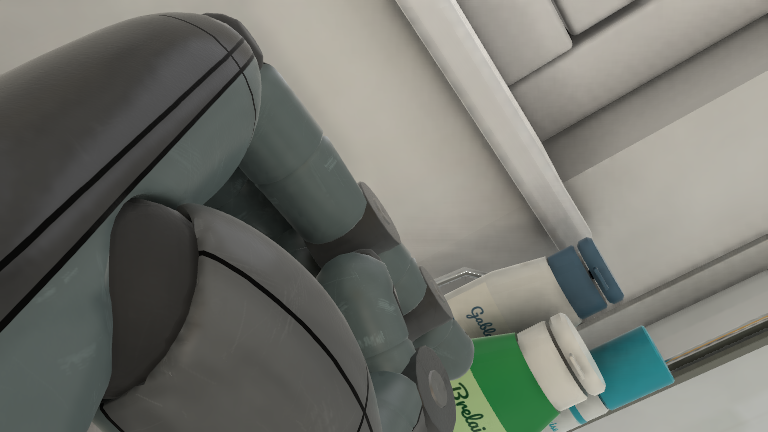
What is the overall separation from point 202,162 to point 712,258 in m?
0.47

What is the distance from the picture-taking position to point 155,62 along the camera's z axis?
4.24 inches

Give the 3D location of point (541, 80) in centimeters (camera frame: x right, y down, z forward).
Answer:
(10.6, -9.1, 47.0)

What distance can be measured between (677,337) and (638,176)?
0.13m

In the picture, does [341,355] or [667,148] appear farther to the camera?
[667,148]

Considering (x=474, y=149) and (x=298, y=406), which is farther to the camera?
(x=474, y=149)

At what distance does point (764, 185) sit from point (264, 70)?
42.2 cm

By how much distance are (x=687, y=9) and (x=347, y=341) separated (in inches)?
16.81

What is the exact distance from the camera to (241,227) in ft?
0.32

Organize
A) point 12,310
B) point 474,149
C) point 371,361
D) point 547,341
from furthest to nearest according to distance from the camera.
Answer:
point 474,149 → point 547,341 → point 371,361 → point 12,310

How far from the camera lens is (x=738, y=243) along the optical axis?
0.49m

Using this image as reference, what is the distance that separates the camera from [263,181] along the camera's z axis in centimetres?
15.6

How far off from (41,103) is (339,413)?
0.186ft

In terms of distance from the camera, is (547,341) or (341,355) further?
(547,341)

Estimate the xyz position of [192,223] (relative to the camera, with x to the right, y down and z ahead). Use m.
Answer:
(-0.025, 0.001, 0.093)

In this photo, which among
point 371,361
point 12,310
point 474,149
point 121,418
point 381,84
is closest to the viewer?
point 12,310

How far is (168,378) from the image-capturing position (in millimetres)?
85

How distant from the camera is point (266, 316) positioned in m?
0.09

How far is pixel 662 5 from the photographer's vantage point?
446mm

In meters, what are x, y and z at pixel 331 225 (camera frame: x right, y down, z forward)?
(-0.012, 0.002, 0.163)

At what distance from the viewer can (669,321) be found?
1.680 feet

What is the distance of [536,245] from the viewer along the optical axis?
0.48m

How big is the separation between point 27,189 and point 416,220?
15.45 inches
